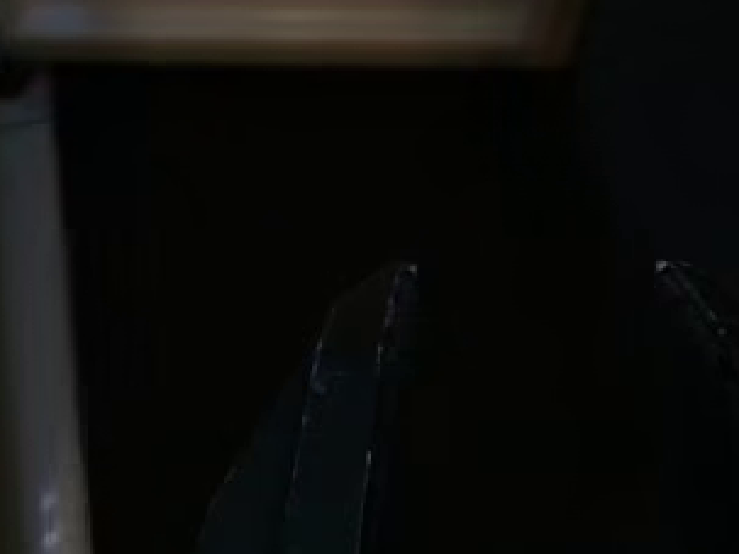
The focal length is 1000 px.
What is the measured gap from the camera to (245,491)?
0.252 feet

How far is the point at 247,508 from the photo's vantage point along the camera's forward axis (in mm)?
75

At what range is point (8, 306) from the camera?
0.713 metres

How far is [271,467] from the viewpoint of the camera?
0.256 feet

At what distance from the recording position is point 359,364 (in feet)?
0.284

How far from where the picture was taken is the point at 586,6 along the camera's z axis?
694mm

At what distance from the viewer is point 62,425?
2.293 feet

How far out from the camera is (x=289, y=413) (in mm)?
83
